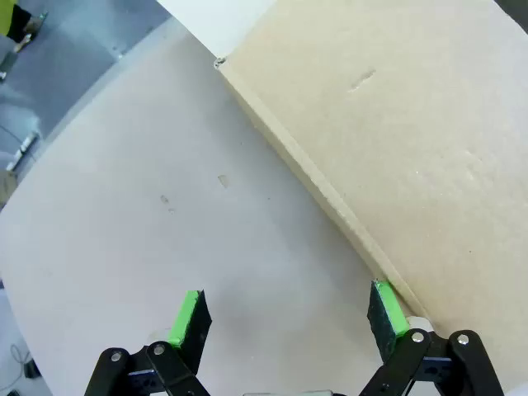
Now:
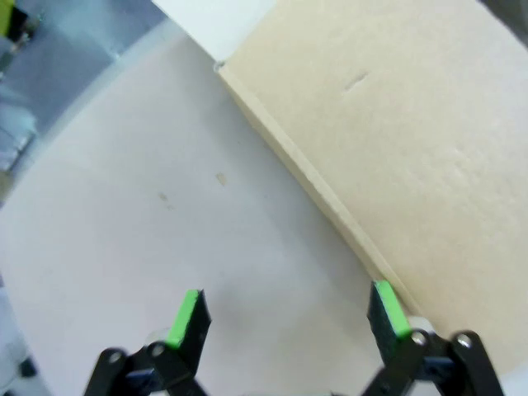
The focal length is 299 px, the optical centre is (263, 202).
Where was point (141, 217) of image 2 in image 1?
[142, 219]
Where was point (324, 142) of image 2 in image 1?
[329, 143]
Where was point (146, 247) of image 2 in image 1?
[147, 250]
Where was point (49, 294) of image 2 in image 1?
[49, 296]
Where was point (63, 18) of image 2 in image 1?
[65, 18]
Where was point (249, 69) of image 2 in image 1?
[251, 67]
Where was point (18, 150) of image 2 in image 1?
[21, 150]
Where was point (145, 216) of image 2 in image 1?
[146, 218]
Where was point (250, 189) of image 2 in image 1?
[253, 191]
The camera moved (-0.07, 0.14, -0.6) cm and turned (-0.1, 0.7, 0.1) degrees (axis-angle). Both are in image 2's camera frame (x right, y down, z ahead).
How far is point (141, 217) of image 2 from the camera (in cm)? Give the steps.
Same point in image 1: (142, 219)
Lens distortion: too large to triangulate
Estimated depth: about 27.8 cm
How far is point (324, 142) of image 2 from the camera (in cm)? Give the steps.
Same point in image 1: (329, 143)
Lens distortion: small
With the camera's turn undone = (329, 143) rotated by (0.1, -0.7, -0.1) degrees = (325, 143)
Parallax in x = 325 - 324 = 1 px, too small to triangulate
Estimated depth: about 14.1 cm
